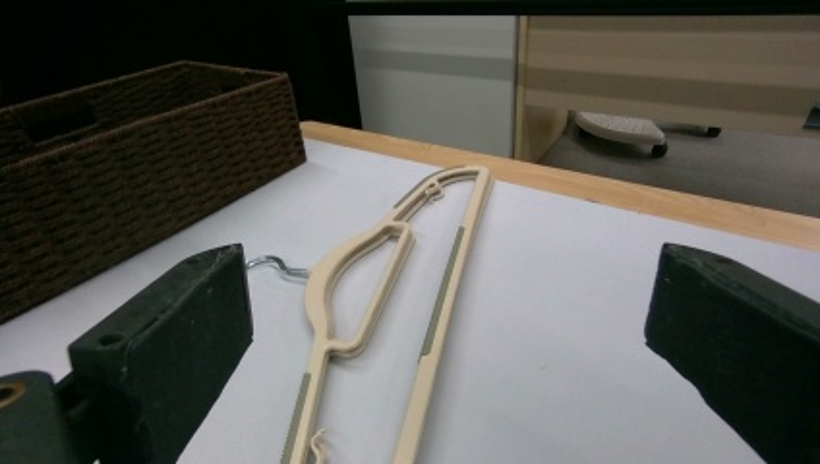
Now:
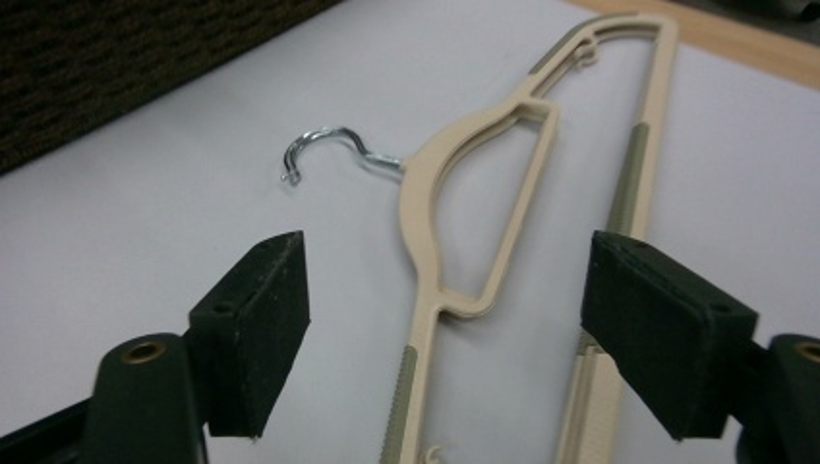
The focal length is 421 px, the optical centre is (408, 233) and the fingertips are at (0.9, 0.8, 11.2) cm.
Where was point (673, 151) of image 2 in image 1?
[484, 242]
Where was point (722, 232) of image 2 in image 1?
[512, 286]
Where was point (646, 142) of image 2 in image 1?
[462, 237]
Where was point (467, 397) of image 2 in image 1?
[347, 404]
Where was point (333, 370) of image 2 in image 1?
[256, 399]
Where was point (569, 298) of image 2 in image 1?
[416, 335]
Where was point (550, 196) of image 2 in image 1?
[406, 278]
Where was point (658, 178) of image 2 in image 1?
[474, 259]
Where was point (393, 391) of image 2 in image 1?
[295, 402]
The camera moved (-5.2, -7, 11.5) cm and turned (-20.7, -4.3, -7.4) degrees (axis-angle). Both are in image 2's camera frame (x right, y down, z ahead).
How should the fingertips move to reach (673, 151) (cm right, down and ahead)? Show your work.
Same point in image 1: (484, 242)
Lens distortion: small
Corrected for the turn = (484, 242) rotated by (20.7, 4.3, 7.4) degrees = (531, 96)
Shift in x = 531 - 673 = -142 px
Pixels from centre = 531 - 408 = 123 px
Depth = (focal length × move right - pixels from centre × move ahead) / shift = (421 × (-5.2) - 123 × 11.5) / (-142) = (-2189.2 - 1414.5) / (-142) = -3603.7 / (-142) = 25.4 cm
Right of the camera ≈ 16.2 cm
Down from the camera ≈ -5.0 cm
From the fingertips = (right, down, depth) - fingertips = (16.2, -5.0, 25.4) - (0.9, 0.8, 11.2) = (15.3, -5.8, 14.2) cm
Is that point where the fingertips would close? no
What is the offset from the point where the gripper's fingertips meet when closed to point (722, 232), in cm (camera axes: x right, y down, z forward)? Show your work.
Same point in image 1: (512, 286)
Lens distortion: small
Corrected for the turn = (512, 286) rotated by (20.7, 4.3, 7.4) degrees = (550, 147)
Shift in x = 550 - 722 = -172 px
Pixels from centre = 550 - 408 = 142 px
Depth = (focal length × move right - pixels from centre × move ahead) / shift = (421 × (-5.2) - 142 × 11.5) / (-172) = (-2189.2 - 1633) / (-172) = -3822.2 / (-172) = 22.2 cm
Right of the camera ≈ 16.8 cm
Down from the camera ≈ 0.0 cm
From the fingertips = (right, down, depth) - fingertips = (16.8, 0.0, 22.2) - (0.9, 0.8, 11.2) = (15.9, -0.8, 11.0) cm
Is that point where the fingertips would close? no
